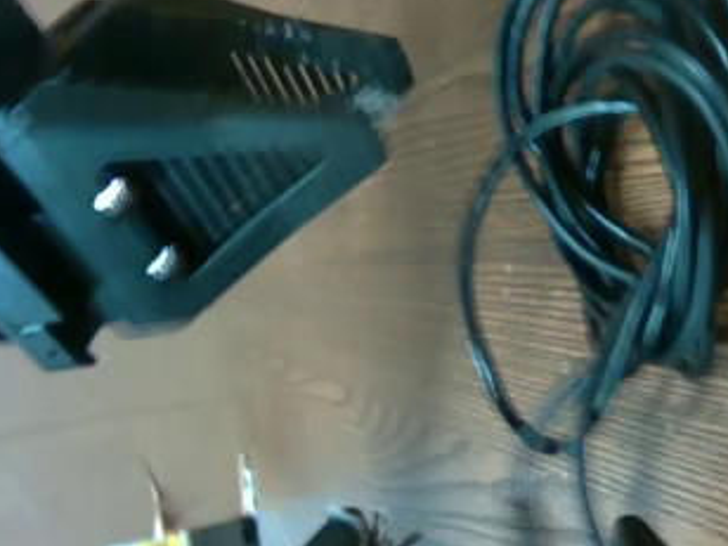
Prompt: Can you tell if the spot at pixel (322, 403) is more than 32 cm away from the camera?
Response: yep

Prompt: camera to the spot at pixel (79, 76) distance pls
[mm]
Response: about 195 mm

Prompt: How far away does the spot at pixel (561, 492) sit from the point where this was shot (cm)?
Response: about 28 cm

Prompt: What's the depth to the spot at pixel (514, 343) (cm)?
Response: about 30 cm

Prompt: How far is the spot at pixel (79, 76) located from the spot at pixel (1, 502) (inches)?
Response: about 32 in

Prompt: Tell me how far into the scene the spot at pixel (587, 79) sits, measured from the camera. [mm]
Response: about 205 mm

